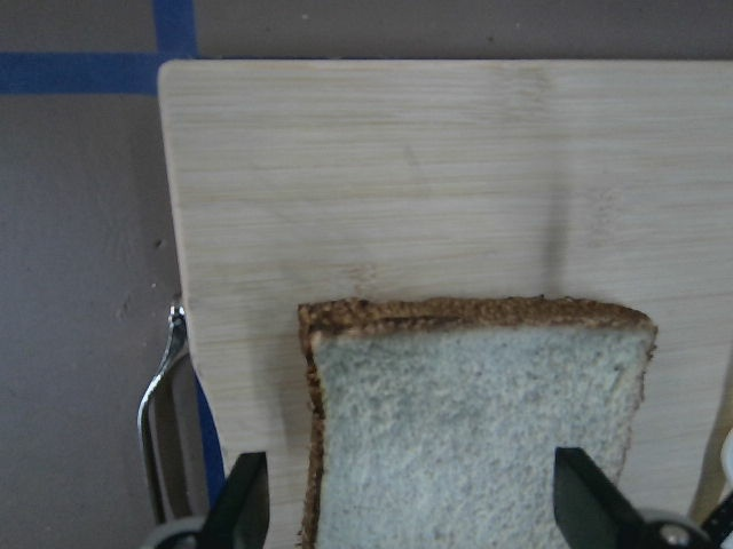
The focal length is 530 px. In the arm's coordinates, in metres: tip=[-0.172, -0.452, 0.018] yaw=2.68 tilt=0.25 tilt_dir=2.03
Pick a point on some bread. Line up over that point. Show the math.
Bread: at (447, 399)
Spot straight below the gripper: (406, 461)
Error right in the picture ~ 0.012 m
Error up in the picture ~ 0.021 m
Picture right, in the arm's axes = (cos(yaw), sin(yaw)) = (cos(2.68), sin(2.68)) = (-0.895, 0.445)
Picture up, in the arm's axes = (-sin(yaw), cos(yaw)) = (-0.445, -0.895)
Move = error right * picture right + error up * picture up = 0.012 * (-0.895, 0.445) + 0.021 * (-0.445, -0.895) = (-0.020, -0.013) m
Target = tip + move = (-0.172, -0.452) + (-0.020, -0.013) = (-0.192, -0.465) m
Length of the move = sqrt((-0.020)**2 + (-0.013)**2) = 0.024 m
Lined up before moving (within 0.02 m)? 0.024 >= 0.02, so no
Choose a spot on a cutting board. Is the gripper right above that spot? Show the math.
Cutting board: at (375, 180)
Spot straight below the gripper: (406, 461)
Error right in the picture ~ -0.007 m
Error up in the picture ~ 0.085 m
Picture right, in the arm's axes = (cos(yaw), sin(yaw)) = (cos(2.68), sin(2.68)) = (-0.895, 0.445)
Picture up, in the arm's axes = (-sin(yaw), cos(yaw)) = (-0.445, -0.895)
Move = error right * picture right + error up * picture up = -0.007 * (-0.895, 0.445) + 0.085 * (-0.445, -0.895) = (-0.032, -0.079) m
Target = tip + move = (-0.172, -0.452) + (-0.032, -0.079) = (-0.204, -0.531) m
Length of the move = sqrt((-0.032)**2 + (-0.079)**2) = 0.085 m
Lined up (within 0.02 m)? 0.085 >= 0.02, so no
